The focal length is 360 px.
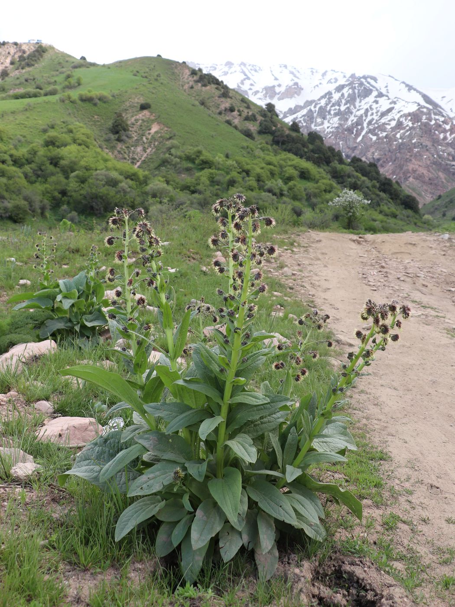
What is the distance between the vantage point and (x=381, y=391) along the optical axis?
16.5 ft

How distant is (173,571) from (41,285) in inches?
171

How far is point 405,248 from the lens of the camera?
1395 cm

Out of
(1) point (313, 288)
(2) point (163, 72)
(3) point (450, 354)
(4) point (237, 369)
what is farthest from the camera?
(2) point (163, 72)

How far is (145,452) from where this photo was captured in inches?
84.4

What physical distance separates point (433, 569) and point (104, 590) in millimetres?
1906

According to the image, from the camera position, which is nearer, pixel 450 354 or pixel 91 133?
pixel 450 354

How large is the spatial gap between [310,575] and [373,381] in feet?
12.3

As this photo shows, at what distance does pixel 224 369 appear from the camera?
202cm

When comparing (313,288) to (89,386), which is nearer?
(89,386)

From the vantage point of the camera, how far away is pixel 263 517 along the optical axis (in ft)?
6.58

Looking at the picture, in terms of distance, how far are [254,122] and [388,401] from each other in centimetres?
5644

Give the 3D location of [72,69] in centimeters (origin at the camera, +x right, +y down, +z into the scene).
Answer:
(-3265, -4922, 7606)

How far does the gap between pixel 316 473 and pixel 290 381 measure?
102cm

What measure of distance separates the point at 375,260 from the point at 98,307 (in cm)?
1066

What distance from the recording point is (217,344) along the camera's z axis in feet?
9.25

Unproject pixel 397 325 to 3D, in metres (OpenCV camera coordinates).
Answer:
(0.98, 0.13, 2.09)

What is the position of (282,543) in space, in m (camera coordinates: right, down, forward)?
(0.34, 1.47, 2.21)

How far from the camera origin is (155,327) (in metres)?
5.41

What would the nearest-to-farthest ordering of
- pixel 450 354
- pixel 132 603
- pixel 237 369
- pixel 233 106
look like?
pixel 132 603
pixel 237 369
pixel 450 354
pixel 233 106

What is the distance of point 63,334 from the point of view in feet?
16.3

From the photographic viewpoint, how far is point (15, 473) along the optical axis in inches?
90.8

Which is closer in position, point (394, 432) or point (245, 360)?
point (245, 360)
